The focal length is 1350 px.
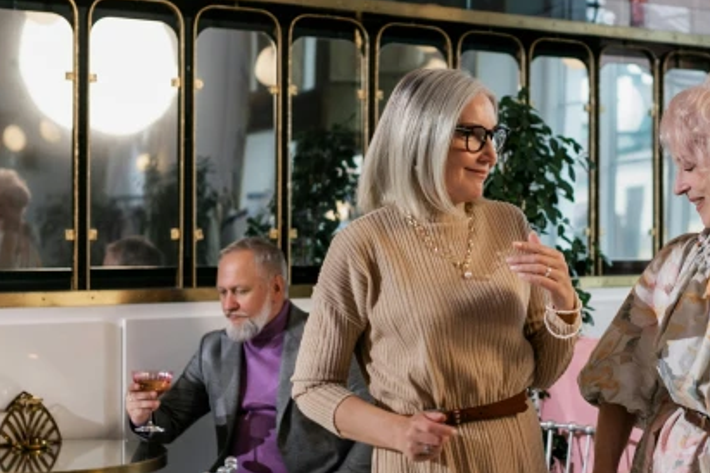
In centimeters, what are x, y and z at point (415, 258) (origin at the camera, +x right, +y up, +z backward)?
(11, -4, -246)

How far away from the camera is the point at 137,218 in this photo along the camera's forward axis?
492cm

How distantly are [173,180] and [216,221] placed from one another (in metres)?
0.22

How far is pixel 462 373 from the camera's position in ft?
7.91

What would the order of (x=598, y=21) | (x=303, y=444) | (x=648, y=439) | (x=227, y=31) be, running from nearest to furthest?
1. (x=648, y=439)
2. (x=303, y=444)
3. (x=227, y=31)
4. (x=598, y=21)

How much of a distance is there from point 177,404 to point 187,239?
0.98 m

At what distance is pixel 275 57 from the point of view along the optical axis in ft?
16.9

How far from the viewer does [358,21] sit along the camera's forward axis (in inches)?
210

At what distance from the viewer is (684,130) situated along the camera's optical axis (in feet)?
6.98

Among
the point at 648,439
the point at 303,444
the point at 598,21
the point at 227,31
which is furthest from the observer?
the point at 598,21

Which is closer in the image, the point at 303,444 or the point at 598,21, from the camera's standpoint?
the point at 303,444

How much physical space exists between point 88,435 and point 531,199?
78.3 inches

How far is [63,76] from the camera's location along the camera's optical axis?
15.6 ft

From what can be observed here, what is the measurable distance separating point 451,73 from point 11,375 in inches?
90.4

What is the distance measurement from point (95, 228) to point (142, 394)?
1047 millimetres

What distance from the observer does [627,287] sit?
236 inches

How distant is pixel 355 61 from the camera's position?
211 inches

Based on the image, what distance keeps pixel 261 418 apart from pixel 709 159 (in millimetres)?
2204

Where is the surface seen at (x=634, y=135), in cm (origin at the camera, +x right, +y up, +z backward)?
(130, 47, -622)

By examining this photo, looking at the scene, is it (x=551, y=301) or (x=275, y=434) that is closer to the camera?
(x=551, y=301)

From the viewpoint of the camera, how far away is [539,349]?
2577 mm

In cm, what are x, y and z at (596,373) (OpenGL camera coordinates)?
(42, -24, -231)

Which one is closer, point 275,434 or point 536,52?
point 275,434
